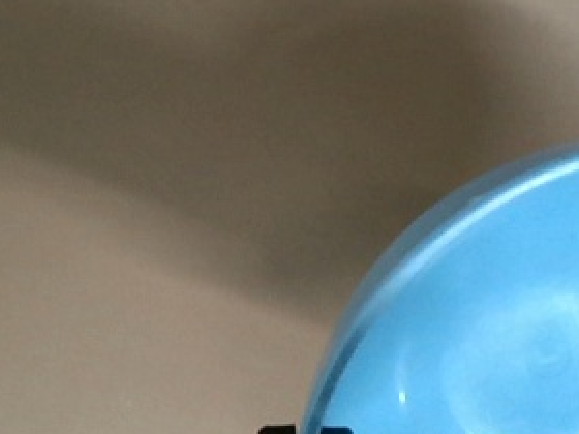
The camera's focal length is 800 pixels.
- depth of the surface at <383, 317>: 0.18m
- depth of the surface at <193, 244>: 0.30m
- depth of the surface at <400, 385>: 0.18m
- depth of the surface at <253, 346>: 0.32m
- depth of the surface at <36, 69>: 0.26m
